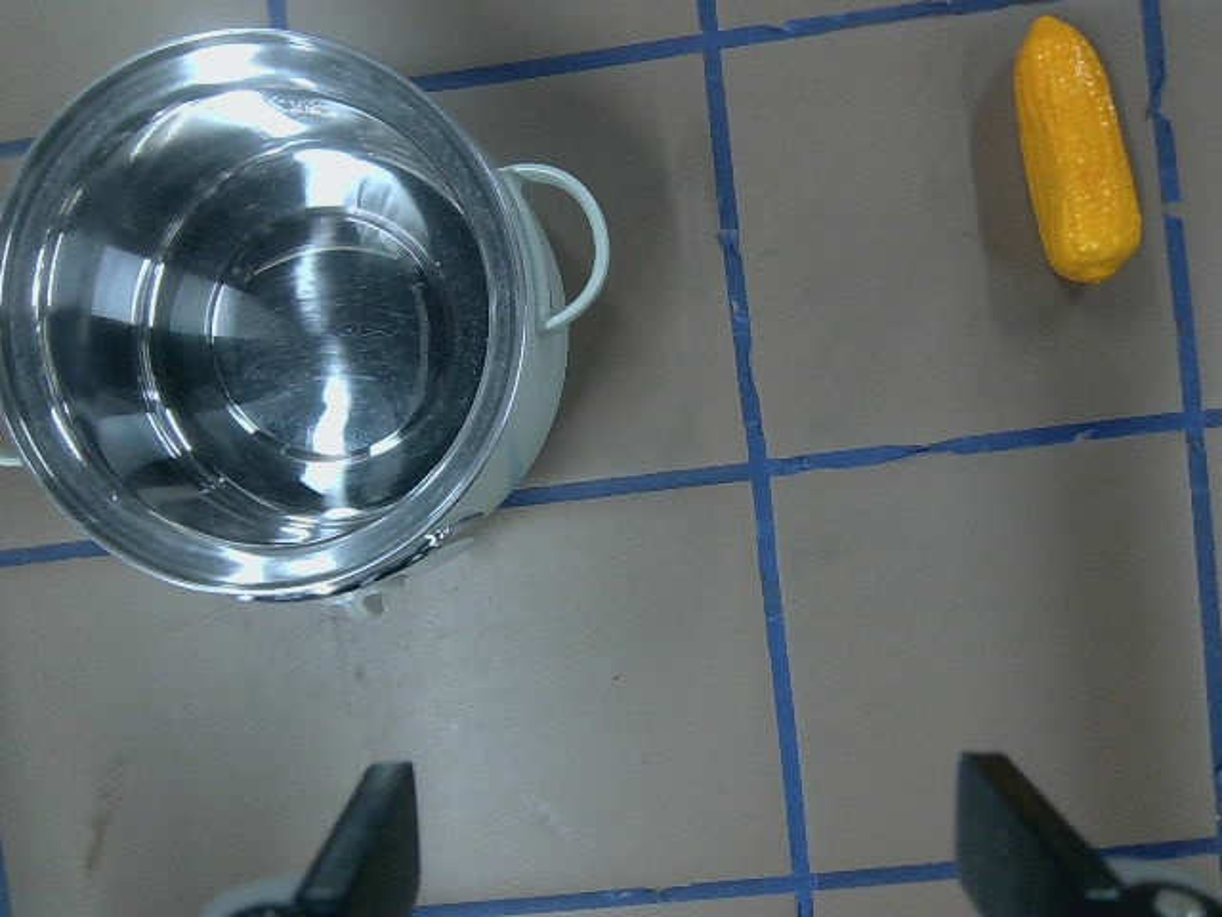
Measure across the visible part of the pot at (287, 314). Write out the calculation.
Actual size ≈ 23.8 cm
Edges: (149, 571), (397, 76)
Apparent size = √((397 − 149)² + (571 − 76)²) = 554 px
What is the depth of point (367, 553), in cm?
38.5
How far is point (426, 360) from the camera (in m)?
0.473
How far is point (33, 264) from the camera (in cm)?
38.8
